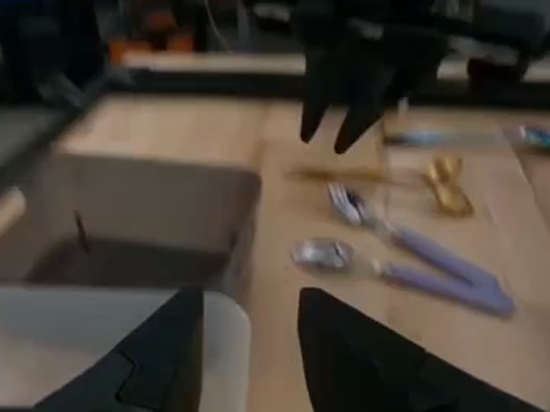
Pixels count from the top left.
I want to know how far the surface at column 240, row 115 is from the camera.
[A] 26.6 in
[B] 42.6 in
[A] 26.6 in
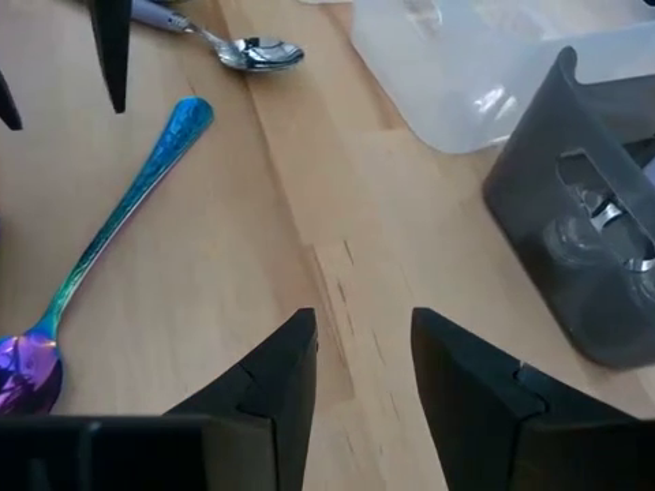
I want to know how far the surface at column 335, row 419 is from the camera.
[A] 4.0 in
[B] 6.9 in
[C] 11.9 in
[B] 6.9 in
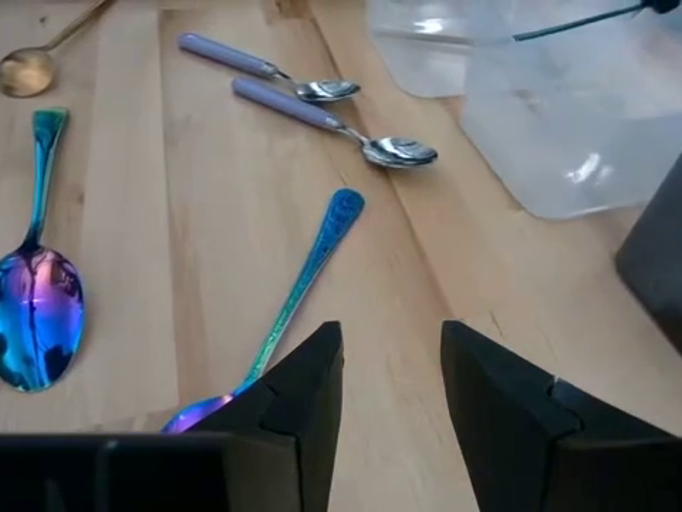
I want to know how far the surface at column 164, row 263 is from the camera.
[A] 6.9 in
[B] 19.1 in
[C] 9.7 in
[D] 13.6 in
[C] 9.7 in
